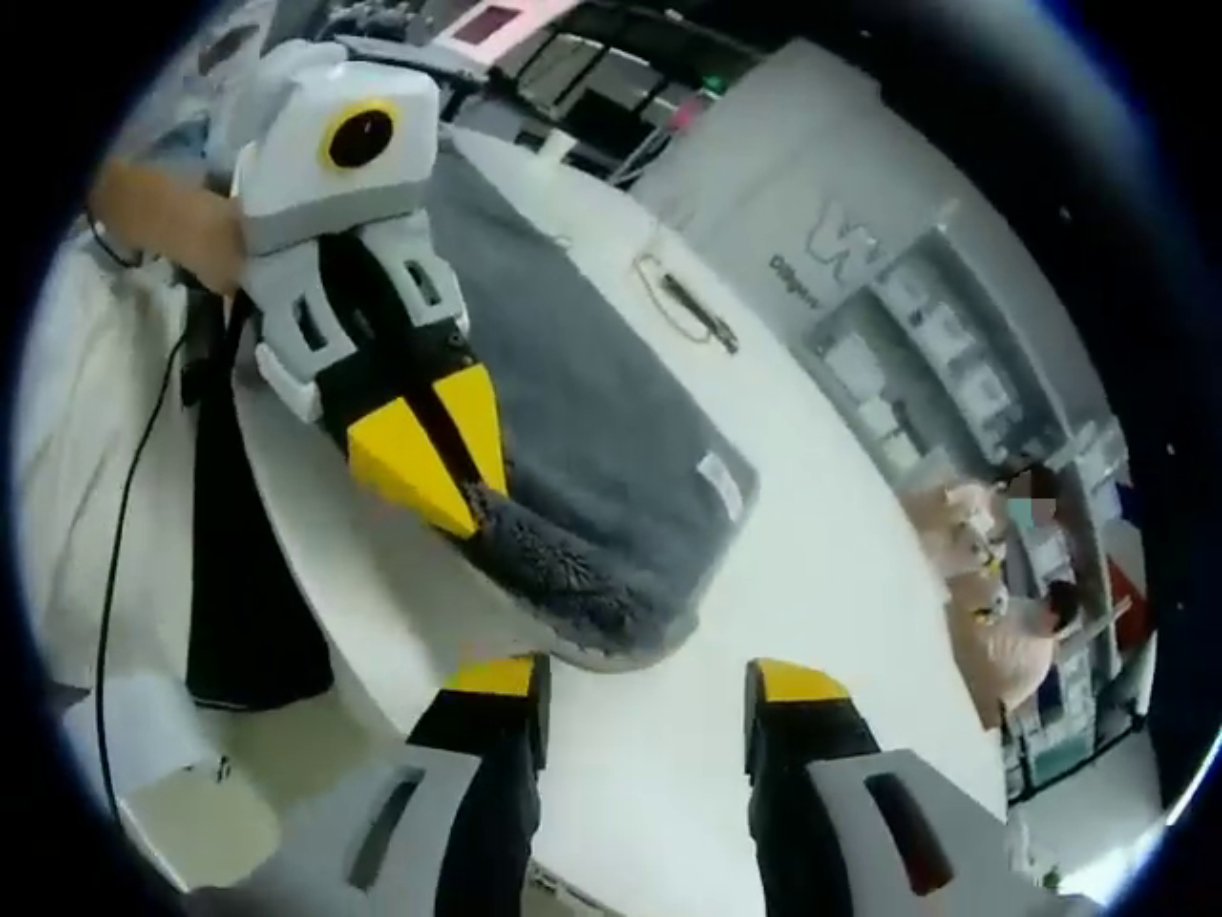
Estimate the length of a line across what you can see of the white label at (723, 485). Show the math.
Real span ~ 5.3 cm
Edges: (704, 457), (742, 513)
Apparent span = sqrt((742 - 704)**2 + (513 - 457)**2) = 68 px
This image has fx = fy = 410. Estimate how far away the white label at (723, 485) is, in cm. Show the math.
Distance from the camera = focal length * real span / apparent span = 410 * 5.3 / 68 = 32.0 cm
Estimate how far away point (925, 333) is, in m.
1.57
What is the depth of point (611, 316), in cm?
36.4
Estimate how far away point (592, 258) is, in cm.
45.0
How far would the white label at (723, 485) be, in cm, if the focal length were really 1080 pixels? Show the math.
Distance from the camera = focal length * real span / apparent span = 1080 * 5.3 / 68 = 84.2 cm
